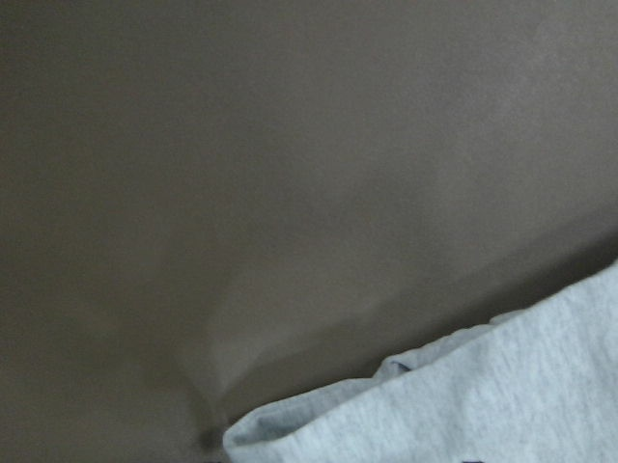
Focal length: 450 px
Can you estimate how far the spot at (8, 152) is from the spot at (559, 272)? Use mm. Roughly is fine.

The spot at (559, 272) and the spot at (8, 152) are 199 mm apart.

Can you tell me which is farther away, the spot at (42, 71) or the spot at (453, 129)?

Comparing how far the spot at (42, 71) and the spot at (453, 129) are from the camera, the farther is the spot at (453, 129).

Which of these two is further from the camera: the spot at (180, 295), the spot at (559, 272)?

Ranking the spot at (180, 295) and the spot at (559, 272) by depth, the farther comes out as the spot at (559, 272).

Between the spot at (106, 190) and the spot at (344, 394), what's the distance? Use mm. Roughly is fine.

The distance of the spot at (106, 190) from the spot at (344, 394) is about 104 mm.

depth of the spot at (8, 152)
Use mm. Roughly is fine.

The spot at (8, 152) has a depth from the camera of 136 mm.

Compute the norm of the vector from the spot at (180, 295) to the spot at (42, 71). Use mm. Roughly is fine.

Going straight from the spot at (180, 295) to the spot at (42, 71) covers 81 mm.

